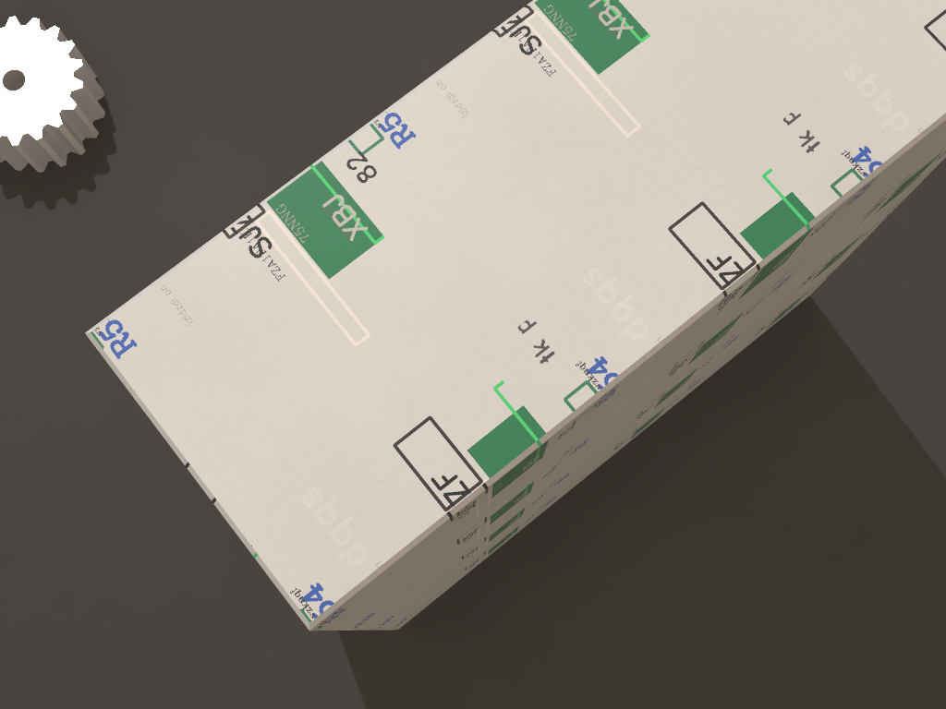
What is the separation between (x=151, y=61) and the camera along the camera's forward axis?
0.416m

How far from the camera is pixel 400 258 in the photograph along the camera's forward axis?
0.637ft

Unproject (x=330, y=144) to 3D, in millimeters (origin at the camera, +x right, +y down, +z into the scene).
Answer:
(-47, -69, 409)

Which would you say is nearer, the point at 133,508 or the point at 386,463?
the point at 386,463

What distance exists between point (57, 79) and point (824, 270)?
240 mm

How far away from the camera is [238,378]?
19.0 centimetres

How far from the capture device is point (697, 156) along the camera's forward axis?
0.197 meters

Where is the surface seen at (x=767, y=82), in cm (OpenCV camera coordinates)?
(4.7, -4.4, 20.0)

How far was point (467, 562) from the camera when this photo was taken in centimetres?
32.8

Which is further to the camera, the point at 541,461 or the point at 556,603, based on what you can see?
the point at 556,603

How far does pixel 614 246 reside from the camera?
194 millimetres

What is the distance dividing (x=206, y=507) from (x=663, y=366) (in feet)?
0.664

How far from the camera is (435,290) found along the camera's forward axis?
0.193m

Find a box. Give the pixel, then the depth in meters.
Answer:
(521, 276), 0.193 meters

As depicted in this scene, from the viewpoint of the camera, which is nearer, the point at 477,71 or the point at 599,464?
the point at 477,71

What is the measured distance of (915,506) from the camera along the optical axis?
382mm

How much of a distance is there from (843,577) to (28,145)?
0.286 meters

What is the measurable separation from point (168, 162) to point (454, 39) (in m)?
0.104
